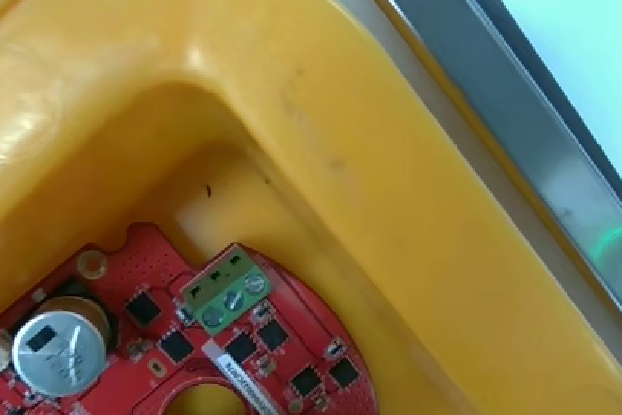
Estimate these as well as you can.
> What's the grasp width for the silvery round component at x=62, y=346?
About 16 millimetres across.
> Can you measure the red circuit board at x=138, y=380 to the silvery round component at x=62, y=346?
Just about 25 millimetres.
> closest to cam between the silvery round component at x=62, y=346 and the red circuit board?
The nearer one is the silvery round component.
